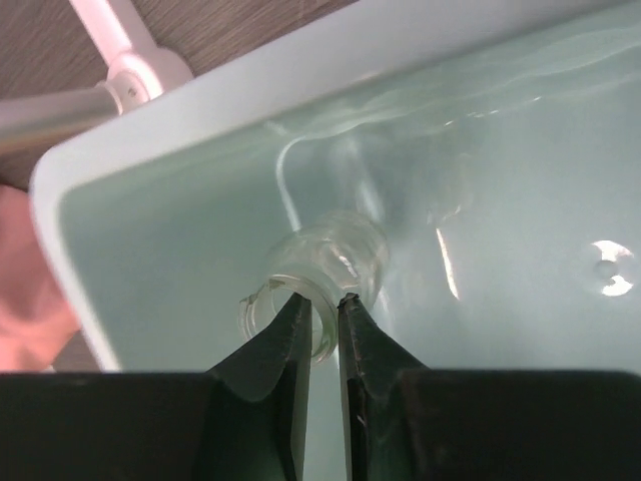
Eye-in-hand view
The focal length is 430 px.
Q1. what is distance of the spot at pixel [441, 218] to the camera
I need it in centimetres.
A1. 21.7

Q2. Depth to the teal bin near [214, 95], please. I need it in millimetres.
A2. 84

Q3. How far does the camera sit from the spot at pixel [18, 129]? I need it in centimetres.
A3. 21.0

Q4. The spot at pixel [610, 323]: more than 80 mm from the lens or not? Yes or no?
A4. yes

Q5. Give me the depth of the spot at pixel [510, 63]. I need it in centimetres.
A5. 17.0

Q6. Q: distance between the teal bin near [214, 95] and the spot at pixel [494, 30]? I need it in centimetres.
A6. 5.1

